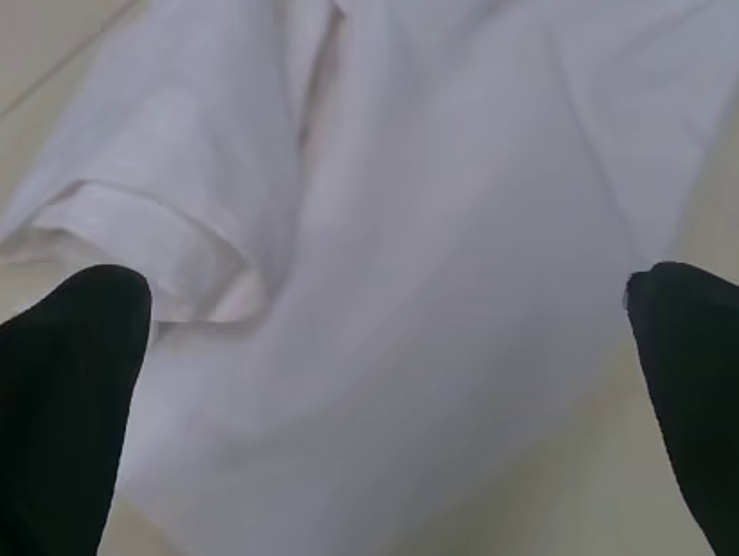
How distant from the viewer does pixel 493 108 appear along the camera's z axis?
0.827ft

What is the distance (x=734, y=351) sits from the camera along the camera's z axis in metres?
0.08

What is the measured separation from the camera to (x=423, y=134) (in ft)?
0.81

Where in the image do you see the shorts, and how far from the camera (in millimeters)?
(475, 161), 245 millimeters

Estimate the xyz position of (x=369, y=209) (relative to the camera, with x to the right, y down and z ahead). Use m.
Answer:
(0.000, -0.023, 0.233)

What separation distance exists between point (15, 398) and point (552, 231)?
20.2 cm

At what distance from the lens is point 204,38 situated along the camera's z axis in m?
0.23

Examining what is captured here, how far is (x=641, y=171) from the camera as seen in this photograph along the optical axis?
0.25 meters

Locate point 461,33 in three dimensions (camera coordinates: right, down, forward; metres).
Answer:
(0.034, -0.090, 0.258)

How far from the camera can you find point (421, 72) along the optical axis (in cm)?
25.2

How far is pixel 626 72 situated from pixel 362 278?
12.9cm

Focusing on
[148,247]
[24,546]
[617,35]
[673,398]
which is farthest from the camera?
[617,35]

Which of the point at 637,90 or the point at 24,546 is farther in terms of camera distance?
the point at 637,90

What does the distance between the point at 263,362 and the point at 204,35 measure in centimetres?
10.8

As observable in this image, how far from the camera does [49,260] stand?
22.3cm

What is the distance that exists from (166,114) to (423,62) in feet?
0.32

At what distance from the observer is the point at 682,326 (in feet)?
0.29

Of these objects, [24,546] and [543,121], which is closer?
[24,546]
